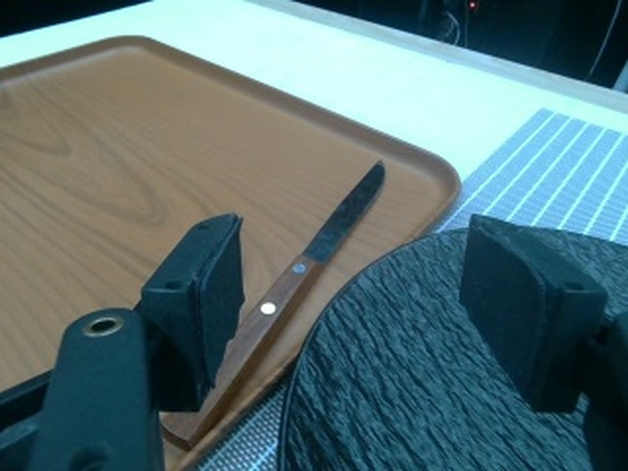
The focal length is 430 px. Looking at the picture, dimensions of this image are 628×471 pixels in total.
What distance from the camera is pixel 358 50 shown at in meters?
0.442

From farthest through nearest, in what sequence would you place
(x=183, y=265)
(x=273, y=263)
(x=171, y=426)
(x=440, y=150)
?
(x=440, y=150), (x=273, y=263), (x=171, y=426), (x=183, y=265)

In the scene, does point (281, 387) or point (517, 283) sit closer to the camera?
point (517, 283)

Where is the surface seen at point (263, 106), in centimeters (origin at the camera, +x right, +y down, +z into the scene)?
(-3.9, -10.2, 33.9)

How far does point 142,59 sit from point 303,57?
0.511 feet

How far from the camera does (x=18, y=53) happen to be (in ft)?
1.414

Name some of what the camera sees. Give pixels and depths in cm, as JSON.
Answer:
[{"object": "black plate", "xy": [415, 383], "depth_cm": 16.0}]

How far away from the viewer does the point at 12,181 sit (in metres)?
0.269

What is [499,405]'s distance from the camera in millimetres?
156

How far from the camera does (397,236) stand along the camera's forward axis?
231mm

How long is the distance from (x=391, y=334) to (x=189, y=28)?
17.97 inches

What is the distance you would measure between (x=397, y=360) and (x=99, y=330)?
122mm

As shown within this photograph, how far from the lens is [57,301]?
200 mm

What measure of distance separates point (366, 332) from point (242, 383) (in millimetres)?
52

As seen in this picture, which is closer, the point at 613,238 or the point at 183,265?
the point at 183,265

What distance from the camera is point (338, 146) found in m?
0.298

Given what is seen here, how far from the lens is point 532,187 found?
0.270 m

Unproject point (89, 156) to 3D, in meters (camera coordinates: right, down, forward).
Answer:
(-0.152, -0.054, 0.290)
